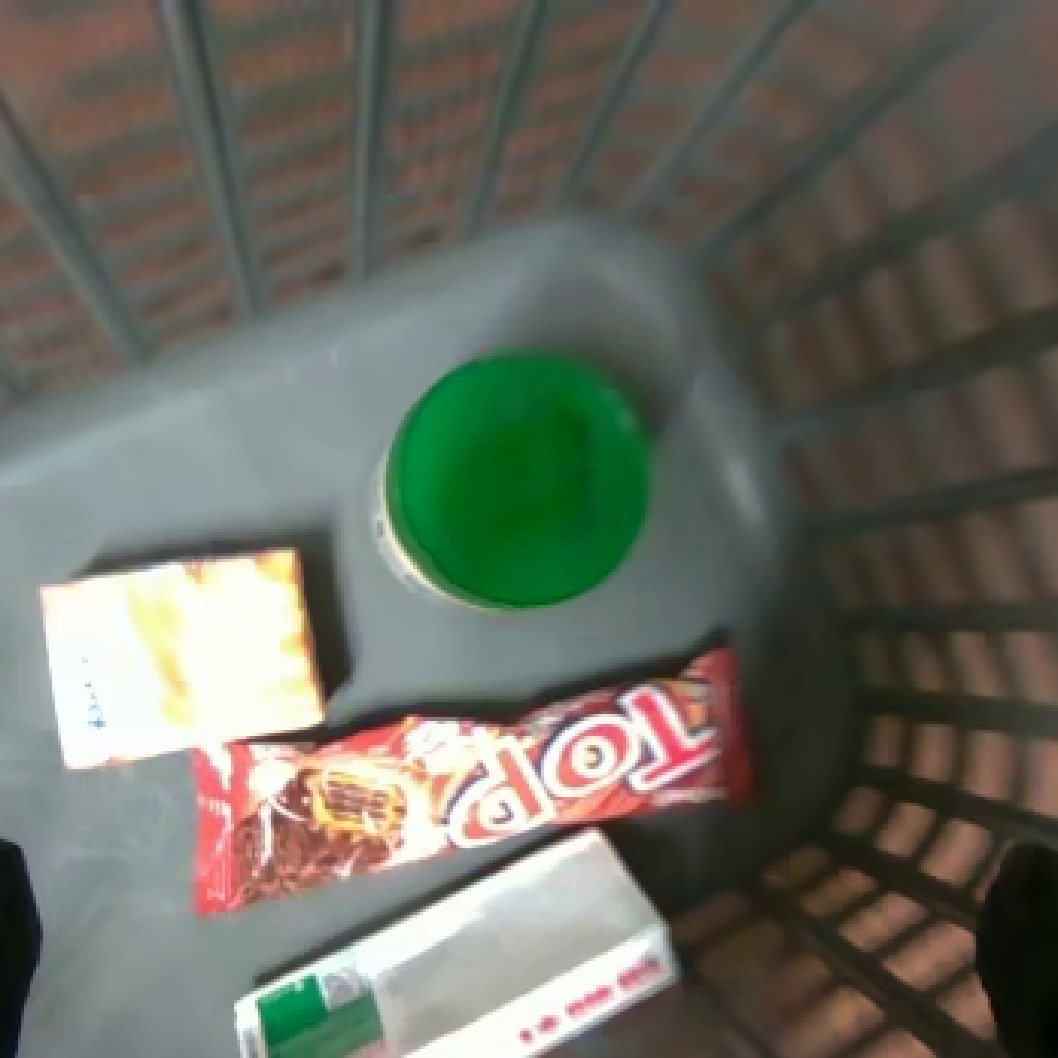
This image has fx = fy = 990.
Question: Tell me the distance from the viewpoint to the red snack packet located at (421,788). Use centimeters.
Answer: 30.7 cm

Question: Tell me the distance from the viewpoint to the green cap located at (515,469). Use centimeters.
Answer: 24.6 cm

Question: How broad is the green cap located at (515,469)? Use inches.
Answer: 2.6 in

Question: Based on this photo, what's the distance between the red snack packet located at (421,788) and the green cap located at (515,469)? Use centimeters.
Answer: 11.6 cm

